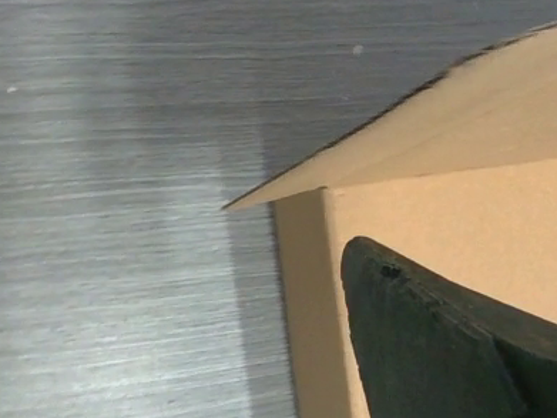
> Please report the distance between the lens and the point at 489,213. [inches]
14.7
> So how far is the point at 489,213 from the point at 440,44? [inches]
3.9
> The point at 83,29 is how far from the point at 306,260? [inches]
6.2
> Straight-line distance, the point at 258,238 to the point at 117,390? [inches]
4.1
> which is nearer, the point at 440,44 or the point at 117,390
point at 117,390
